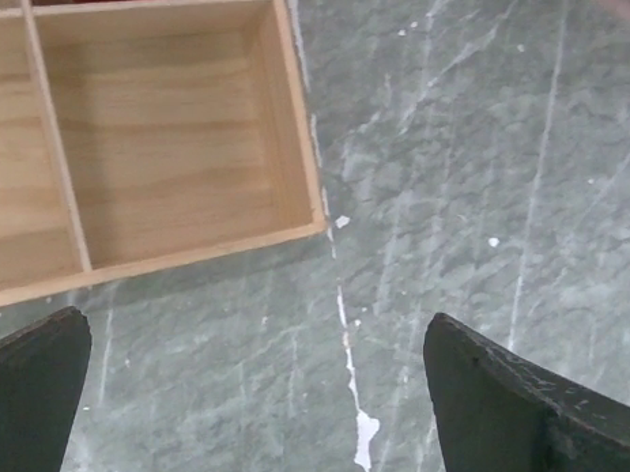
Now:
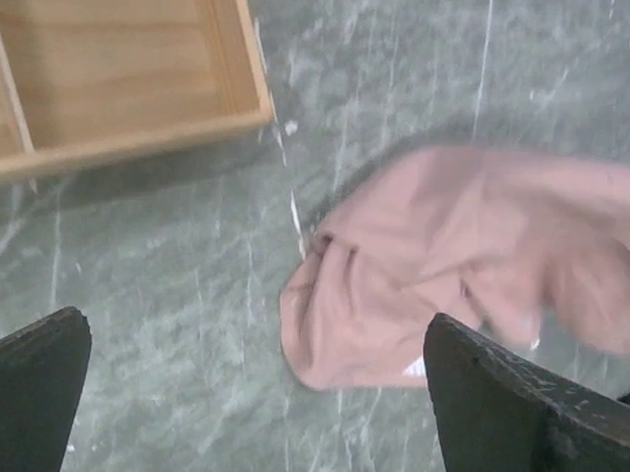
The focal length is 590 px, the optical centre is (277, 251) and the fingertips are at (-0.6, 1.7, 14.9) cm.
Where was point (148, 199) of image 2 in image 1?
[198, 295]
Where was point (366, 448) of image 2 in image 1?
out of view
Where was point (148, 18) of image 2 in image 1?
[207, 117]
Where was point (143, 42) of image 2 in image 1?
[201, 142]
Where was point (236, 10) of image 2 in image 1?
[292, 114]
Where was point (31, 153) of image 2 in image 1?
[88, 271]
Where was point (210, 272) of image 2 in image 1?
[254, 367]
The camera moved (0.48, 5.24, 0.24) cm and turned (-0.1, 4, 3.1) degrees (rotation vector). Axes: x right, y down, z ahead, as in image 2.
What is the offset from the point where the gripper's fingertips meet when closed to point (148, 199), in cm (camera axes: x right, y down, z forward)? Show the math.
Same point in image 1: (198, 295)
Lens distortion: small
With the camera's turn undone = (198, 295) rotated by (0.1, -4, -3.1) degrees = (158, 300)
Disparity in y = 300 − 199 = 101 px
Pixels from centre = 300 − 251 = 49 px
Depth = (focal length × move down − pixels from centre × move ahead) ÷ disparity = (590 × 5.24 − 49 × 0.24) ÷ 101 = (3091.6 − 11.76) ÷ 101 = 3079.84 ÷ 101 = 30.5 cm
Right of the camera = (x − centre x) × depth ÷ focal length = (148 − 277) × 30.5 ÷ 590 = -6.7 cm
Down from the camera = (y − centre y) × depth ÷ focal length = (199 − 251) × 30.5 ÷ 590 = -2.7 cm
Offset = (right, down, depth) − fingertips = (-6.7, -2.7, 30.5) − (-0.6, 1.7, 14.9) = (-6.1, -4.4, 15.6) cm
Between the fingers? no
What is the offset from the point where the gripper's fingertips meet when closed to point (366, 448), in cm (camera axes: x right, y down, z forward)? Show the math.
Same point in image 1: out of view, so can't triangulate
Depth ≈ 36.6 cm
Right of the camera = (x − centre x) × depth ÷ focal length = (366 − 277) × 36.6 ÷ 590 = 5.5 cm
Down from the camera = (y − centre y) × depth ÷ focal length = (448 − 251) × 36.6 ÷ 590 = 12.2 cm
Offset = (right, down, depth) − fingertips = (5.5, 12.2, 36.6) − (-0.6, 1.7, 14.9) = (6.1, 10.5, 21.7) cm
Between the fingers? no
